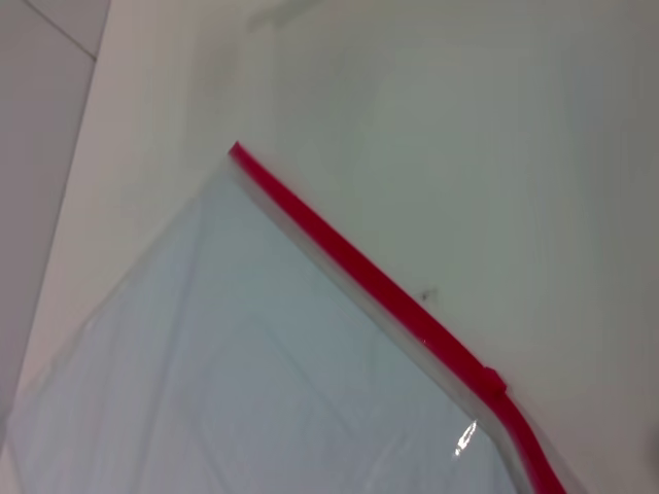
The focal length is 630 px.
can see the zipper = yes
the bag near (258, 382) distance to camera = 12.3 inches
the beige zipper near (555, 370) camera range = no beige zipper visible
the surface at (204, 159) range from camera = 16.7 inches
the surface at (566, 191) / the surface at (386, 243) distance = 3.4 inches
small red bump pixel = (493, 380)
